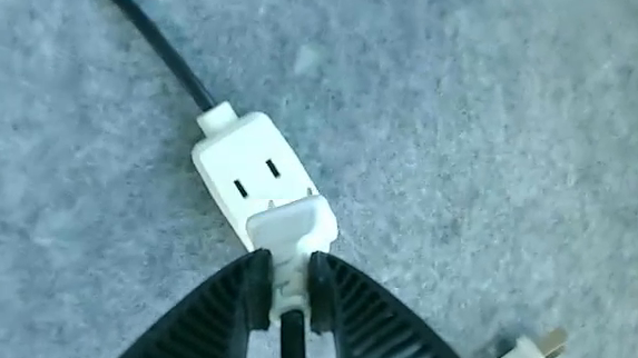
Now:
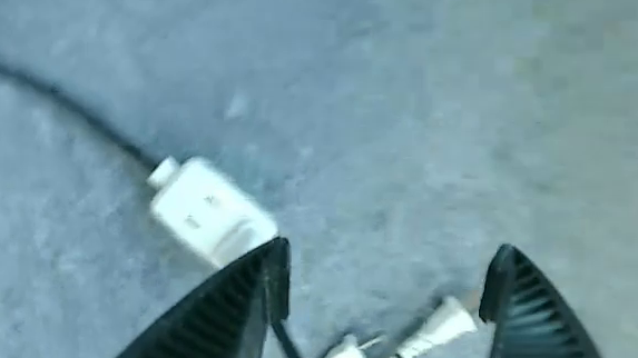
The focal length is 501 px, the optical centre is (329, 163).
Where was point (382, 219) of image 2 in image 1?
[450, 232]
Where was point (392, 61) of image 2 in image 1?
[486, 44]
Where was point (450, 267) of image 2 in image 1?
[517, 302]
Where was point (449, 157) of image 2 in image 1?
[532, 168]
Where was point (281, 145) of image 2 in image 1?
[347, 121]
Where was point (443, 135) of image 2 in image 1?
[529, 140]
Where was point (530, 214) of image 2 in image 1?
[609, 249]
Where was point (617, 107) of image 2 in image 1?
out of view
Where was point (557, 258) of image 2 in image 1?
[630, 307]
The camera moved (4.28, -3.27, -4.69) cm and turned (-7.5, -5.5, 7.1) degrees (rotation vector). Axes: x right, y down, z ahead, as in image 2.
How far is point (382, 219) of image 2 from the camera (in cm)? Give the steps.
Match in image 1: (450, 232)
Lens distortion: small
Corrected for the turn = (450, 232) rotated by (7.5, 5.5, -7.1) degrees = (505, 148)
Parallax in x = 505 − 382 = 123 px
Pixels from centre = 505 − 329 = 176 px
Depth = (focal length × move right − pixels from centre × move ahead) ÷ parallax = (501 × 4.28 − 176 × (-4.69)) ÷ 123 = (2144.28 − (-825.44)) ÷ 123 = 2969.72 ÷ 123 = 24.1 cm
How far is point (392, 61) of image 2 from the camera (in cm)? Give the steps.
Match in image 1: (486, 44)
Lens distortion: small
Corrected for the turn = (486, 44) rotated by (7.5, 5.5, -7.1) degrees = (527, -57)
Parallax in x = 527 − 392 = 135 px
Pixels from centre = 527 − 329 = 198 px
Depth = (focal length × move right − pixels from centre × move ahead) ÷ parallax = (501 × 4.28 − 198 × (-4.69)) ÷ 135 = (2144.28 − (-928.62)) ÷ 135 = 3072.9 ÷ 135 = 22.8 cm
